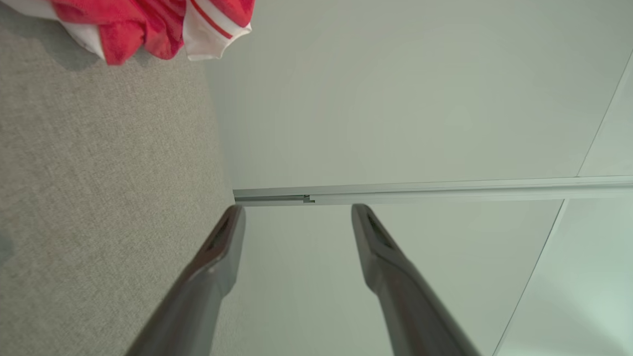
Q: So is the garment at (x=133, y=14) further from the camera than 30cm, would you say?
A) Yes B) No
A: B
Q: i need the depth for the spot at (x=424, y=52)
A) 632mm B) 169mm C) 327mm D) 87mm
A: A
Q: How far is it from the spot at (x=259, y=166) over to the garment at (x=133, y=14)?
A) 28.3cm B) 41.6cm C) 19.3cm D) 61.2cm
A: D
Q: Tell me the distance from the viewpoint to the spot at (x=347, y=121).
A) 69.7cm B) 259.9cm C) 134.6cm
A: A
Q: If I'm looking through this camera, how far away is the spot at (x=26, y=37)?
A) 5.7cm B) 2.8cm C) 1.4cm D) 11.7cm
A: D
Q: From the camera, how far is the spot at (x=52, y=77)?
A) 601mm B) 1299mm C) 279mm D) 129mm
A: D
